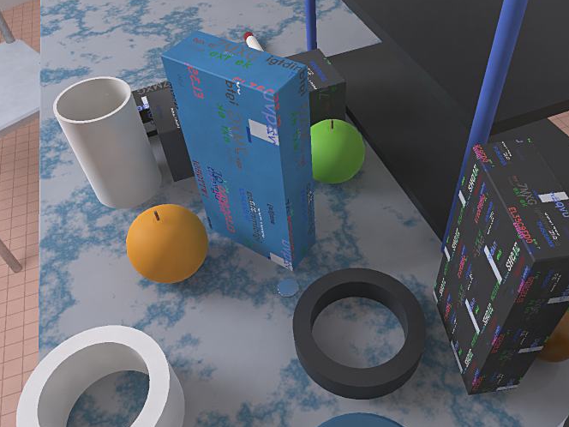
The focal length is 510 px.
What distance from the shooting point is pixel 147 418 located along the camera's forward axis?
338 mm

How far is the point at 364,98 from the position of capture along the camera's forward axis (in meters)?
0.61

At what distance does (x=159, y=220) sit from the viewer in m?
0.43

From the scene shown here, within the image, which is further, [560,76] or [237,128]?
[560,76]

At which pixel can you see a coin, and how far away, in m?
(288, 287), 0.452 m

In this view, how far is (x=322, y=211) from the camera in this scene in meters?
0.51

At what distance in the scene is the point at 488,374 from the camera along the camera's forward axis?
35.3 cm

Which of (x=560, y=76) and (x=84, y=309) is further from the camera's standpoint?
(x=84, y=309)

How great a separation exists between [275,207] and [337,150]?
11.5 centimetres

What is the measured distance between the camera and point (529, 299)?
0.920ft

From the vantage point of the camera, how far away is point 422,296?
438 mm

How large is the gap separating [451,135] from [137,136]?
0.33m

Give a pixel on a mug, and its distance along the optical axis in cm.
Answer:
[109, 141], 47.0 cm

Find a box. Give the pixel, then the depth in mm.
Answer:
(248, 142), 371 mm

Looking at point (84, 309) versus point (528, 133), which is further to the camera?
point (528, 133)

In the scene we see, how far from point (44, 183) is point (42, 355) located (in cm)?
21.4

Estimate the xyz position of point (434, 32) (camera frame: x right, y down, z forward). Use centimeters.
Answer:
(13.1, -15.9, 44.6)

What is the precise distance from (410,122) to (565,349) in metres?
0.30

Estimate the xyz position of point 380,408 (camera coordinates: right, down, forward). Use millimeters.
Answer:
(72, 145, 378)

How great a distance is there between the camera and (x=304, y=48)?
2.339ft
